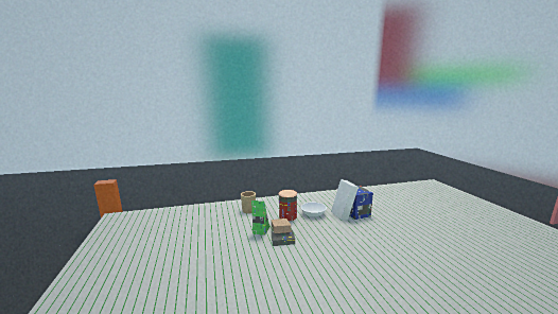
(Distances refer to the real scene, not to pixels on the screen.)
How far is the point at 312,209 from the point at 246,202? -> 28.2 cm
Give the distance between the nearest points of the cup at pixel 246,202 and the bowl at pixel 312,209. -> 19.3 cm
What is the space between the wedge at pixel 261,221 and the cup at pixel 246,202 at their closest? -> 12.2 cm
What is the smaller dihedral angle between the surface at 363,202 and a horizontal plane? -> 90 degrees
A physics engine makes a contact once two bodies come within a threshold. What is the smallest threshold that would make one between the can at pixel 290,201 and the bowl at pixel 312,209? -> 2.0 cm
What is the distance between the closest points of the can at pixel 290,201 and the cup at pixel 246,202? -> 11.3 cm
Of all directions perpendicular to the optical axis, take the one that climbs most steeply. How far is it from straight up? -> 13 degrees
